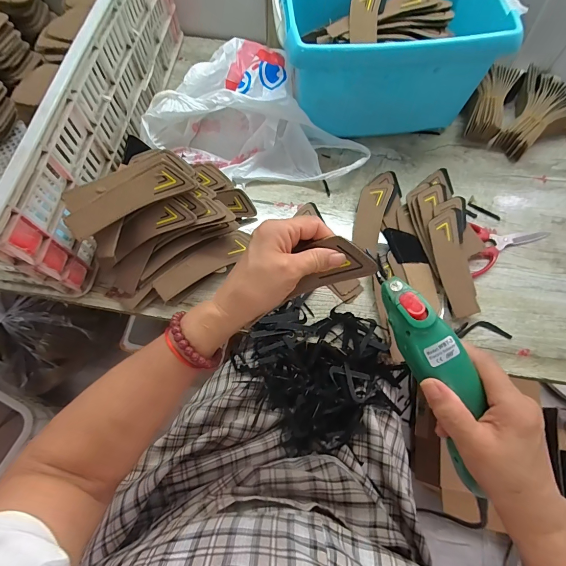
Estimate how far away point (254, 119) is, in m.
0.47
